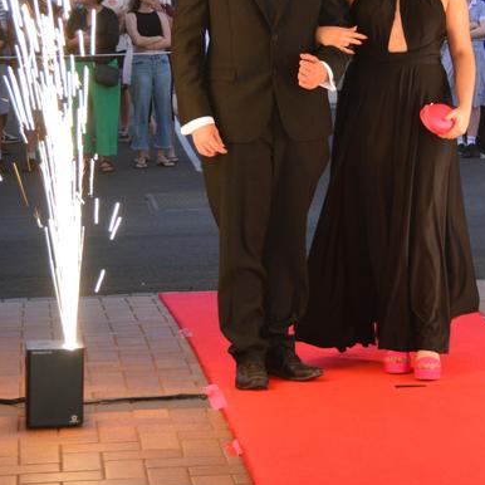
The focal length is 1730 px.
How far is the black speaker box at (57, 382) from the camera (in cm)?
660.5
